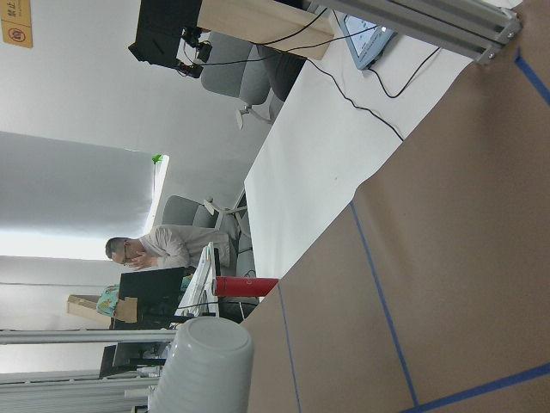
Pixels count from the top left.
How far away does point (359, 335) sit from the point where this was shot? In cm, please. 76.0 centimeters
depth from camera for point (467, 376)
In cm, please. 53.6 centimeters
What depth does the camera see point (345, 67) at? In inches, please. 43.6 inches
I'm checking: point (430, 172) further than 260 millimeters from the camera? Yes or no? yes
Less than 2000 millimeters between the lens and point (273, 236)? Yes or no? yes
